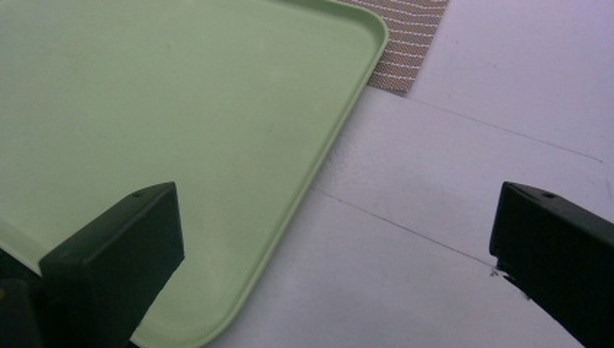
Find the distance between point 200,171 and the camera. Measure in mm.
203
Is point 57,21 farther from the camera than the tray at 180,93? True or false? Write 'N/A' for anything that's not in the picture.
True.
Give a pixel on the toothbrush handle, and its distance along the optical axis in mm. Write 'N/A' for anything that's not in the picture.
N/A
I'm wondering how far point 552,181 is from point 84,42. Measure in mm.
372
